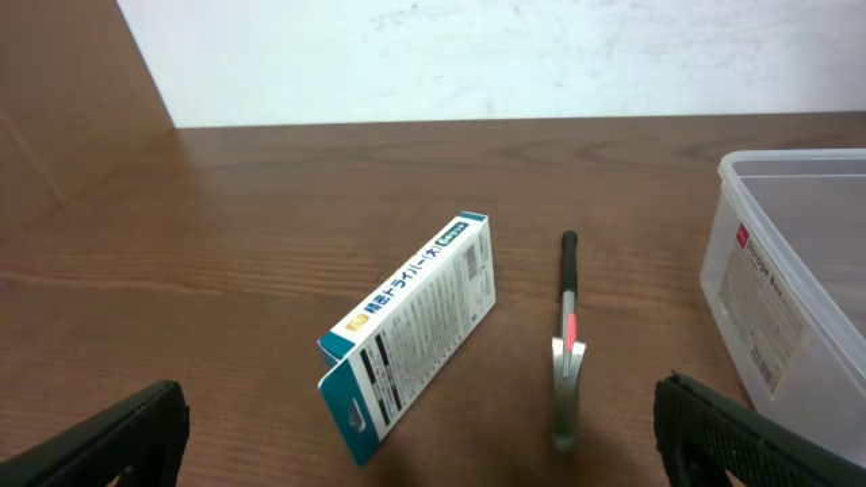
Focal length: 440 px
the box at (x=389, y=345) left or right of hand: left
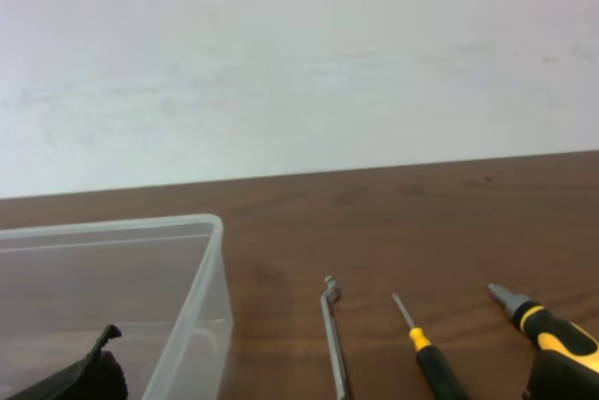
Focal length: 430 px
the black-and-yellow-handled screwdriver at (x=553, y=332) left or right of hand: right
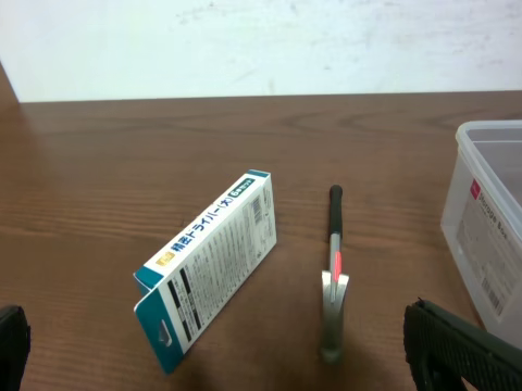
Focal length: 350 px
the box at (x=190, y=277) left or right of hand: left
